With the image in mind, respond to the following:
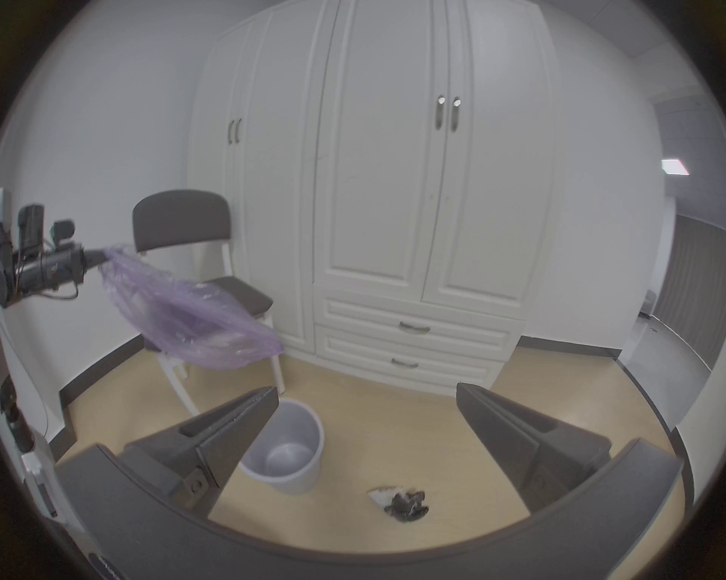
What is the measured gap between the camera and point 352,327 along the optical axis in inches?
29.79

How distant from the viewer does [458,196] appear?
50.4cm

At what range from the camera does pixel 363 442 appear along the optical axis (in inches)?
22.92

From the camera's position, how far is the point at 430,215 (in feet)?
1.791

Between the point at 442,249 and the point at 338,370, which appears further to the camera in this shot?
the point at 338,370

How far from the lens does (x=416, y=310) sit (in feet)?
2.161

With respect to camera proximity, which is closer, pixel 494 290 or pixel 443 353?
pixel 494 290

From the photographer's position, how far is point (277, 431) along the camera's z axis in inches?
19.38

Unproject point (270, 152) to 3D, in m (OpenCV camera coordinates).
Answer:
(-0.339, -0.503, 0.583)

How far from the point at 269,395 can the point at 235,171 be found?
2.994 ft

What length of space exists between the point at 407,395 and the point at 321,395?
1.232ft

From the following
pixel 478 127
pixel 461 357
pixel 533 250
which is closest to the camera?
pixel 478 127

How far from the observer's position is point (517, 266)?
521 millimetres

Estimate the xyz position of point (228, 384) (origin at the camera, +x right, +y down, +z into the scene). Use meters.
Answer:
(-0.599, 0.416, 0.716)

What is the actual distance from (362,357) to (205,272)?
941 millimetres

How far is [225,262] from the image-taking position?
735 millimetres

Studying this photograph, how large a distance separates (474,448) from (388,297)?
66.0cm

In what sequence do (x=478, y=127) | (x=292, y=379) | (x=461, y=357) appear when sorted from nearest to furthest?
(x=478, y=127) → (x=461, y=357) → (x=292, y=379)

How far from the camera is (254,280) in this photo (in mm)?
811

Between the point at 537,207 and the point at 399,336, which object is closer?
the point at 537,207

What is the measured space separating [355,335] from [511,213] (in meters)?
0.689

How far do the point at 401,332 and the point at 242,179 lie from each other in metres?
0.868

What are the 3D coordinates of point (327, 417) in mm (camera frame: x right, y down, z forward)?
(-137, 482, 664)
